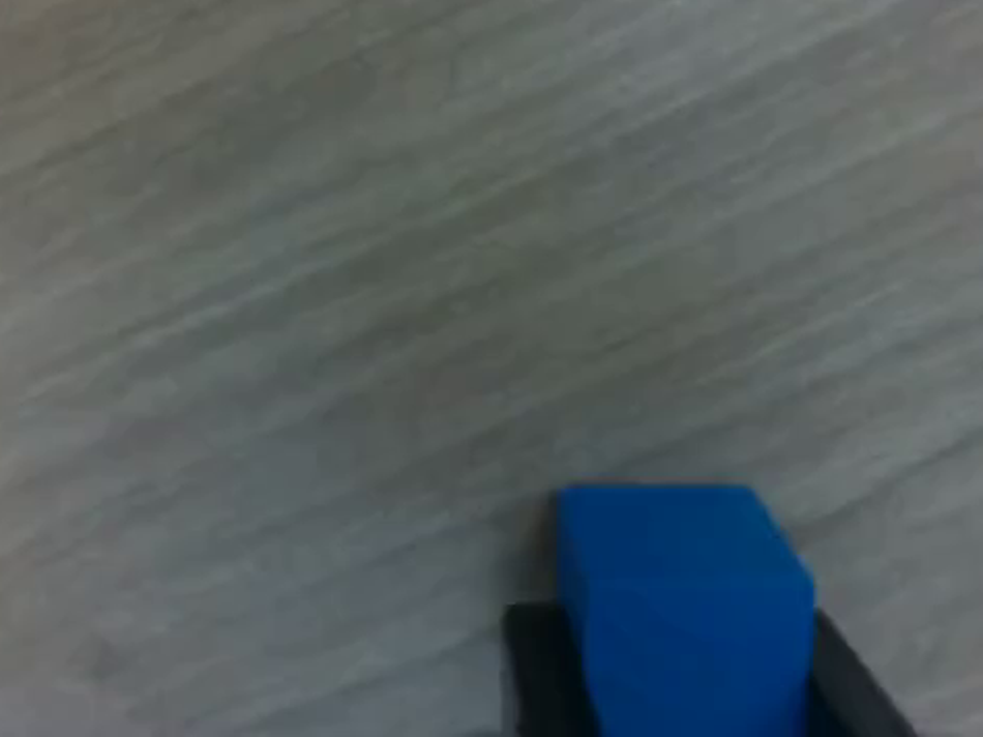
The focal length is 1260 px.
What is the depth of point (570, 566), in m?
0.151
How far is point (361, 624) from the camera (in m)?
0.171
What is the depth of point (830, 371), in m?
0.160
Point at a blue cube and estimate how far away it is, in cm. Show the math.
Position in the image: (690, 597)
Edges: (568, 610), (814, 610)
Apparent size = 814 - 568 = 246 px
True size ≈ 2.7 cm
Depth = focal length * true size / apparent size = 1260 * 2.7 / 246 = 13.8 cm
